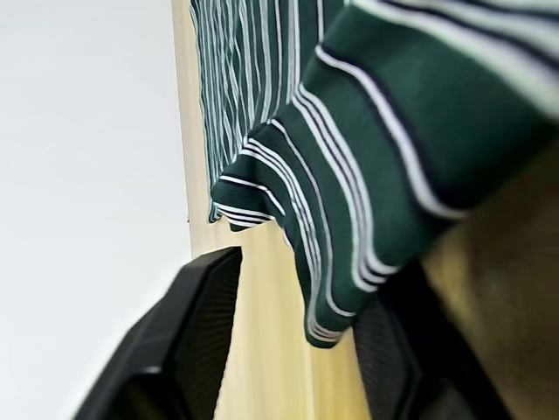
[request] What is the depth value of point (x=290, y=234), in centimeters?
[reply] 11.2 centimeters.
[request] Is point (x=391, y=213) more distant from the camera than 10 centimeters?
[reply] No.
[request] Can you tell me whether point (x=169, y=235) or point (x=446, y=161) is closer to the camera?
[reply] Point (x=446, y=161).
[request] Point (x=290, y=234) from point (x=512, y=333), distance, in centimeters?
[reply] 7.5 centimeters.
